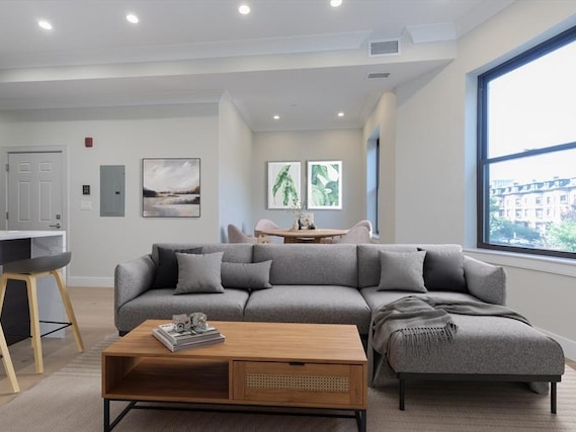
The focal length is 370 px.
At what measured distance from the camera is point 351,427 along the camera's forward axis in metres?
1.79

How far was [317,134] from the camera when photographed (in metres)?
7.60

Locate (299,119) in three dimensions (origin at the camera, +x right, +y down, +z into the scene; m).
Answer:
(0.21, -1.84, 7.03)

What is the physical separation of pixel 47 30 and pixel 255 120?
3821mm

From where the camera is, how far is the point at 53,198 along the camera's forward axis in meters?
5.15

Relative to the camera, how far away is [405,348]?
6.42 ft

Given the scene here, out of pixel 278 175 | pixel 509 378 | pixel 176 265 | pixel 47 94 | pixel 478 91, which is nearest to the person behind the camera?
pixel 509 378

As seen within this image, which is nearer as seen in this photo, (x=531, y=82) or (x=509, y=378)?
(x=509, y=378)

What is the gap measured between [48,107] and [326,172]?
4.89 meters

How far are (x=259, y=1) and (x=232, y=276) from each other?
2.44 metres

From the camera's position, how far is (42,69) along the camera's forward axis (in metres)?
4.29

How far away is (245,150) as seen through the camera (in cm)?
697

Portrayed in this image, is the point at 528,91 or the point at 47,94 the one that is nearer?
the point at 528,91

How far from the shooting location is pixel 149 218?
5095 millimetres

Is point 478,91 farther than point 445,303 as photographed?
Yes

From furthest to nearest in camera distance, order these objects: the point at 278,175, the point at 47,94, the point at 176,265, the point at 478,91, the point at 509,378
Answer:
the point at 278,175, the point at 47,94, the point at 478,91, the point at 176,265, the point at 509,378

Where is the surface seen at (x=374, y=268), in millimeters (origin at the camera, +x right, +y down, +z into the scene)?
(720, 442, 3105)

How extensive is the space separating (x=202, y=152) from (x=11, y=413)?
12.2ft

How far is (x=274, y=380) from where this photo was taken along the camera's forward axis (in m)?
1.66

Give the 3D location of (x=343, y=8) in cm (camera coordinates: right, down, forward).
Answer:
(51, -192, 342)

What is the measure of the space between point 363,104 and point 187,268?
14.7 ft

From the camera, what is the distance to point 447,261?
115 inches

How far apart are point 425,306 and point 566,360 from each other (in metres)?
1.37
